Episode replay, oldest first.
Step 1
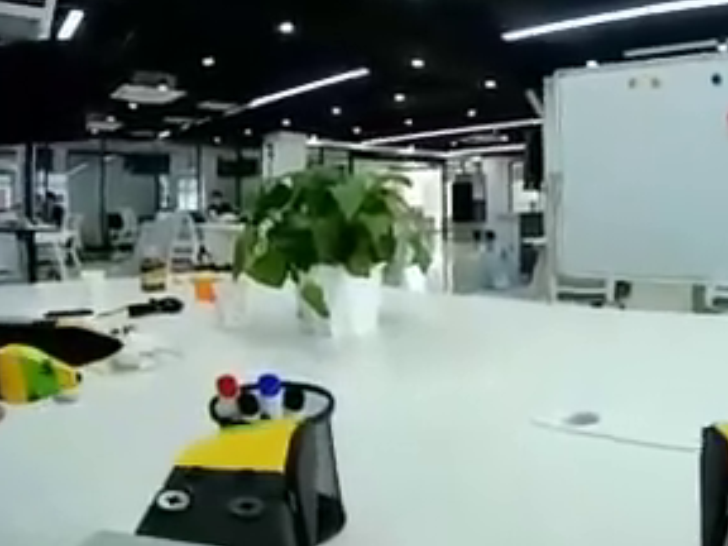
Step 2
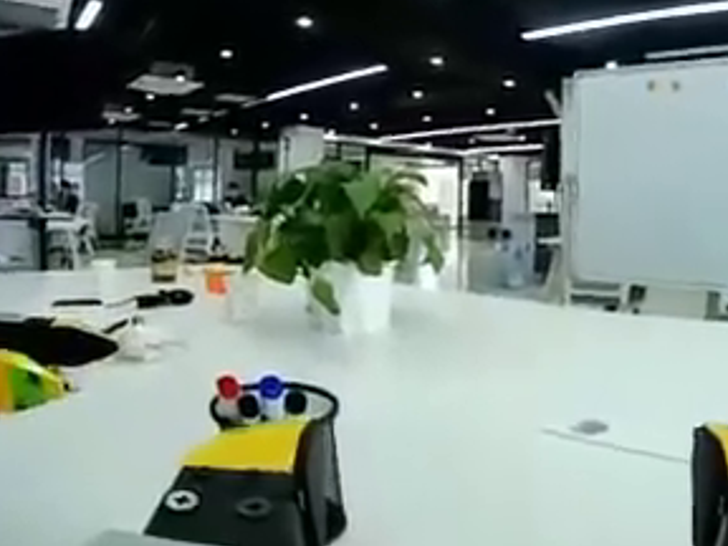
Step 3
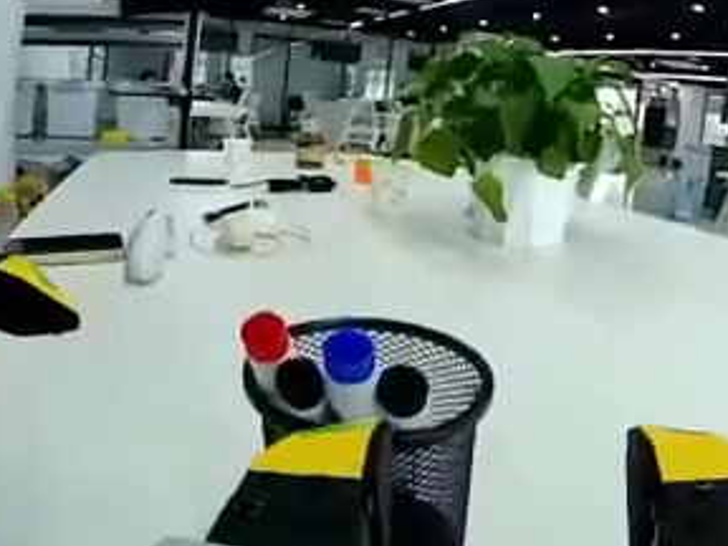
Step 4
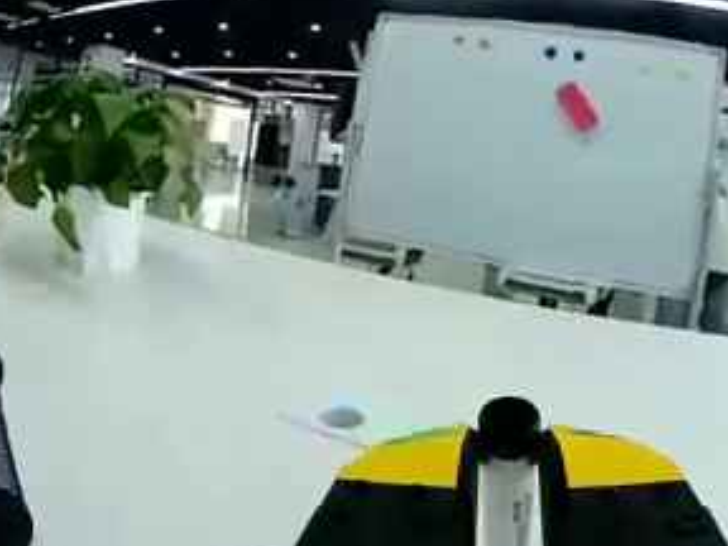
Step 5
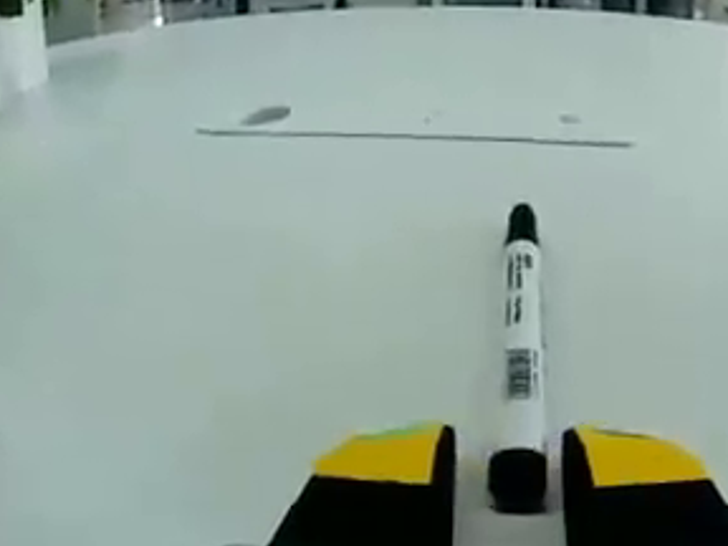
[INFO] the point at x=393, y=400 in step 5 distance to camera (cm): 15.2
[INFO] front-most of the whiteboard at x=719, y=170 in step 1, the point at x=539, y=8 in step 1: whiteboard at x=719, y=170 in step 1
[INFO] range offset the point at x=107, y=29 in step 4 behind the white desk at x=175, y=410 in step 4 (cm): 495.7
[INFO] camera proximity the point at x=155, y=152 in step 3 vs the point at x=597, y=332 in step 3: point at x=597, y=332 in step 3
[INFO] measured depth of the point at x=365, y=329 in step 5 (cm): 18.0
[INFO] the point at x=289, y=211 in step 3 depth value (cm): 88.0
